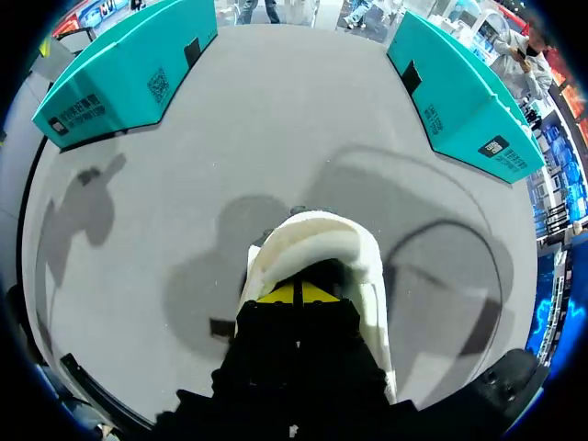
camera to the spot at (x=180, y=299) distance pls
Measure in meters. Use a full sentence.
From where the picture was taken, the spot at (x=180, y=299) is about 0.15 m away.
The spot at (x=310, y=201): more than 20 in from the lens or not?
No
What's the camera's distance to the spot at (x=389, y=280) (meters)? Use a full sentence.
The range from the camera to the spot at (x=389, y=280) is 0.18 m.
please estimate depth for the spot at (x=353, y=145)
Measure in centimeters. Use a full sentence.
The camera sees the spot at (x=353, y=145) at a depth of 22 cm.
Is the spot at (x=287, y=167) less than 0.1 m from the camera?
No
